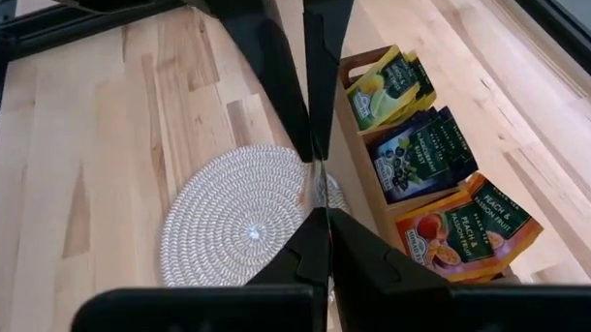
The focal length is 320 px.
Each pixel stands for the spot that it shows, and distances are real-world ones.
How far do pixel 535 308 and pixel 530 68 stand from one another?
43.2 centimetres

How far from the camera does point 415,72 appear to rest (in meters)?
0.299

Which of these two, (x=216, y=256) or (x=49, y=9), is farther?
(x=49, y=9)

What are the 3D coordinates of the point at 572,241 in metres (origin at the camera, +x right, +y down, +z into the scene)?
(0.250, 0.068, 0.277)

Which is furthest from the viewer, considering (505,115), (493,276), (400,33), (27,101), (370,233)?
(27,101)

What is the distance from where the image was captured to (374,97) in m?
0.312

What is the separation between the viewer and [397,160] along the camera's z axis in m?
0.287

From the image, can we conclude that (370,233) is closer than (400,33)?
Yes

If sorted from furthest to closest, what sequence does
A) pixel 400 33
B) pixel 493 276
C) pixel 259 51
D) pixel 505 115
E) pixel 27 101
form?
pixel 27 101 > pixel 400 33 > pixel 505 115 > pixel 493 276 > pixel 259 51

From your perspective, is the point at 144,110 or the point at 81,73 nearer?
the point at 144,110

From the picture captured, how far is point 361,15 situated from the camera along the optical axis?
43.8 cm

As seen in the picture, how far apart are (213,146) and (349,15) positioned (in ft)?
0.976

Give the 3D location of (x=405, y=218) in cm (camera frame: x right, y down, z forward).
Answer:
(9.8, 4.7, 27.9)

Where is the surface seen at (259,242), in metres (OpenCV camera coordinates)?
(-0.036, 0.076, 0.314)

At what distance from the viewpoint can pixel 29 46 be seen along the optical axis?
49.1cm

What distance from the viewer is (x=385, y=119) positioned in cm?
30.0

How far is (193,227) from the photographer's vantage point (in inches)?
13.03

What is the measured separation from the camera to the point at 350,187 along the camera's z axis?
13.01 inches

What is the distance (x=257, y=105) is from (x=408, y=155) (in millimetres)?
199

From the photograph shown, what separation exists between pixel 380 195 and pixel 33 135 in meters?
0.457

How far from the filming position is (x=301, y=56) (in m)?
0.420

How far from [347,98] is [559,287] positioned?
0.304 meters

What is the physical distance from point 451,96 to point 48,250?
48.5 cm
